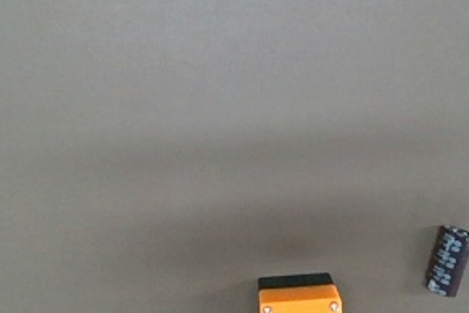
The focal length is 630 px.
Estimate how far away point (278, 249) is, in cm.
60.3
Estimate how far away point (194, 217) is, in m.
0.597
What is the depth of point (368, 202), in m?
0.599
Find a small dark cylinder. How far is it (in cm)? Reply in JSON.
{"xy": [447, 262], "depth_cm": 57.9}
